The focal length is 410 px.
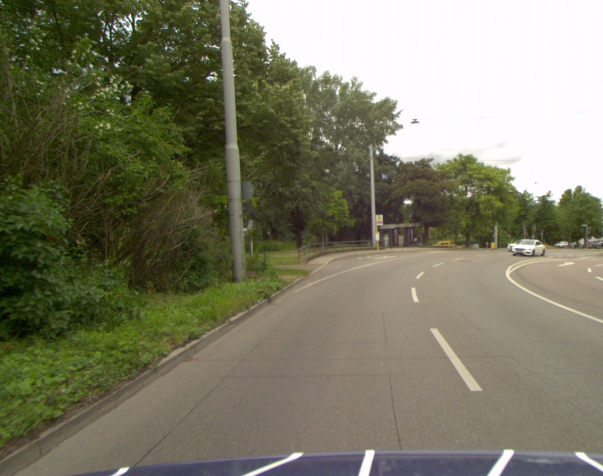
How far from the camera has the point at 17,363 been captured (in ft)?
16.9

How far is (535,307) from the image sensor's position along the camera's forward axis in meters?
9.31

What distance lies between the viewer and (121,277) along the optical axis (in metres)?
8.75

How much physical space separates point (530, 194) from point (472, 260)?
47.4 metres

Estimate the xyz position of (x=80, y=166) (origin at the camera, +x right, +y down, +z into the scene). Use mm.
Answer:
(-3438, -1142, 7399)

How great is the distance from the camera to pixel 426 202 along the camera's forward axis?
1744 inches

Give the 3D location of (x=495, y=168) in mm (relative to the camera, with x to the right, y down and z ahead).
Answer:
(25031, -8882, 48861)

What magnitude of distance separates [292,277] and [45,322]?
39.6 feet

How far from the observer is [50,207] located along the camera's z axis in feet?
20.2

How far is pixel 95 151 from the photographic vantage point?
315 inches

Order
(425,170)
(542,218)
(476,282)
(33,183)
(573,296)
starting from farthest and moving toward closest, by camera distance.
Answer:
1. (542,218)
2. (425,170)
3. (476,282)
4. (573,296)
5. (33,183)

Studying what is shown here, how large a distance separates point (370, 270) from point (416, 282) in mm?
5314

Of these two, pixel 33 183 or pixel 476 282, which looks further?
pixel 476 282

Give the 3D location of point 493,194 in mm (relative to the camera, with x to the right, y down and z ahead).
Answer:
(23521, -5256, 46458)

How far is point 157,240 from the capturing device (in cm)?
1018

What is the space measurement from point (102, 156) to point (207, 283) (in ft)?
13.3

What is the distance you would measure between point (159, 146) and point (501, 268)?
60.0ft

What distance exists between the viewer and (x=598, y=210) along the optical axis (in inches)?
2286

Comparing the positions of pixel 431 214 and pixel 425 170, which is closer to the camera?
pixel 431 214

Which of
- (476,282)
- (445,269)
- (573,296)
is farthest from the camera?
(445,269)

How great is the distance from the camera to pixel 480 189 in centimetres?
4796

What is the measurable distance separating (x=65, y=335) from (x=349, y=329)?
4.37m

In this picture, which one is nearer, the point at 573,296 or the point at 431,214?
the point at 573,296
